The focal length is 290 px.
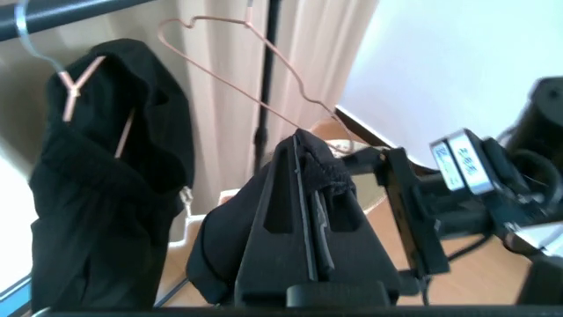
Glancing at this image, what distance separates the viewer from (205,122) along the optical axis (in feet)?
2.801

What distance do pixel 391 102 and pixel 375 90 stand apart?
0.104 metres

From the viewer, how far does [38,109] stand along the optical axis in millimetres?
484

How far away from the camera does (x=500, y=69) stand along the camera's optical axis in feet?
3.513

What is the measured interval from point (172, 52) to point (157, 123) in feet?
0.767

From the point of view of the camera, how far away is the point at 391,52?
4.325ft

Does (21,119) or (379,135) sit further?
(379,135)

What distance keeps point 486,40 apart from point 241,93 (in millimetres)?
931

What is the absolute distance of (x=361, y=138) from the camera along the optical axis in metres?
1.740

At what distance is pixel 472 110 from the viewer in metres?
1.223

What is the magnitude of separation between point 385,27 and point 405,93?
326 mm

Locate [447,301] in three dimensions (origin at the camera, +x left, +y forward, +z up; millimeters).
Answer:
(-755, 1256, -650)

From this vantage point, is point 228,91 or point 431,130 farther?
point 431,130

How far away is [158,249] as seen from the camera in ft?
1.505

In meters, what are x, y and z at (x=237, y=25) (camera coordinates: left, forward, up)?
(0.100, 0.695, 0.318)

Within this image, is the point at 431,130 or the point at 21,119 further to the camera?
the point at 431,130

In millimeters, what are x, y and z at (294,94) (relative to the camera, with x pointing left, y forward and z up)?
(-66, 1173, 252)

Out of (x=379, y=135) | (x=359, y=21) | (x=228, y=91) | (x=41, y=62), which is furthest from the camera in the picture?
(x=379, y=135)

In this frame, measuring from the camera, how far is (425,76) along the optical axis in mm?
1278

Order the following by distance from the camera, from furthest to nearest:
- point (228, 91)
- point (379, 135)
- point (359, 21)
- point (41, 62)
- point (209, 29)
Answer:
point (379, 135) > point (359, 21) > point (228, 91) > point (209, 29) > point (41, 62)

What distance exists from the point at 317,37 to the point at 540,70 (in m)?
0.795

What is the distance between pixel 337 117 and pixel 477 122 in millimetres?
742

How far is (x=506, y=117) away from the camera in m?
1.153
